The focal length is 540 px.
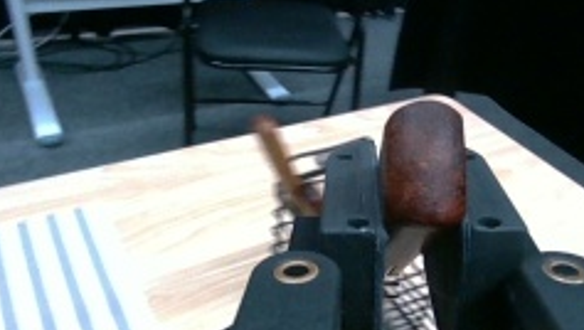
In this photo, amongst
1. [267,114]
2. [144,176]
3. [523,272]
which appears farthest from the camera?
[267,114]

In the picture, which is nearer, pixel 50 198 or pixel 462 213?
pixel 462 213

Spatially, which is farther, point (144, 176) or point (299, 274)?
point (144, 176)

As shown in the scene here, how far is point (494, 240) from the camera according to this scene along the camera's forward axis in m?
0.073

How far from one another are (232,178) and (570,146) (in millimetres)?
1055

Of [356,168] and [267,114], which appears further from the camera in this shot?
[267,114]

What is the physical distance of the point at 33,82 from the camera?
1.777 m

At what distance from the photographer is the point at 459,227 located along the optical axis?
0.256ft

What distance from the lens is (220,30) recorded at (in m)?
1.319

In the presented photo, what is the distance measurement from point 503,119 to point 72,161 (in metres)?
1.194

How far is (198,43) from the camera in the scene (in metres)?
1.268

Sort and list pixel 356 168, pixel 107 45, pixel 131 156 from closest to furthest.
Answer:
pixel 356 168 < pixel 131 156 < pixel 107 45

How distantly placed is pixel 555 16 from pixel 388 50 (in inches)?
40.28

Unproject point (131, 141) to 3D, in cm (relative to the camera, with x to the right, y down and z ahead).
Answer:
(-47.0, -6.9, 165.1)

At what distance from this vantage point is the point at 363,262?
3.02 inches

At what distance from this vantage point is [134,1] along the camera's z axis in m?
1.970

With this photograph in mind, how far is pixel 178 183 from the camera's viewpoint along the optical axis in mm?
554

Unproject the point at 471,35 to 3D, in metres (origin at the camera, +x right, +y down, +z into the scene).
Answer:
(0.537, -0.386, 1.550)

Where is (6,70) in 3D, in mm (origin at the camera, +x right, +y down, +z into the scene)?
(-968, -323, 1936)

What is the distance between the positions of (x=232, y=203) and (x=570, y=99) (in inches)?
42.25

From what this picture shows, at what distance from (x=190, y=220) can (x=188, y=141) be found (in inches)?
34.45

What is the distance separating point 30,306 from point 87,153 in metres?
1.231

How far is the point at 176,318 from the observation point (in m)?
0.418
